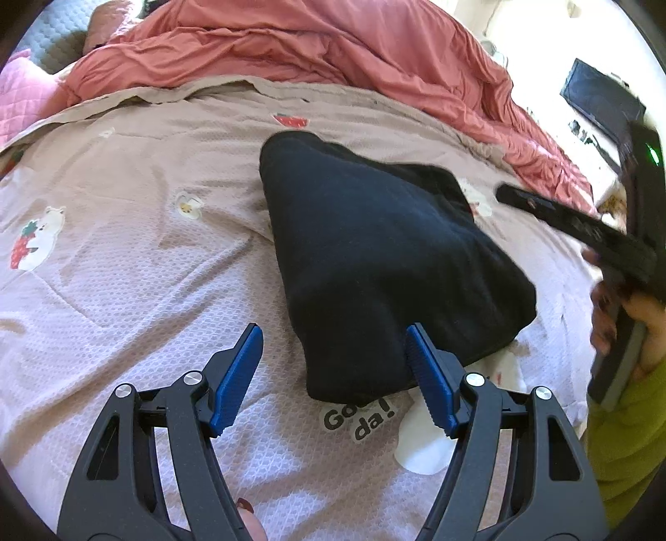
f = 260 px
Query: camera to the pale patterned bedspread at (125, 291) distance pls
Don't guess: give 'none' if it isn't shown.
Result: 13.8 cm
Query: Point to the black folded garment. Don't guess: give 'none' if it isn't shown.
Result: (375, 258)
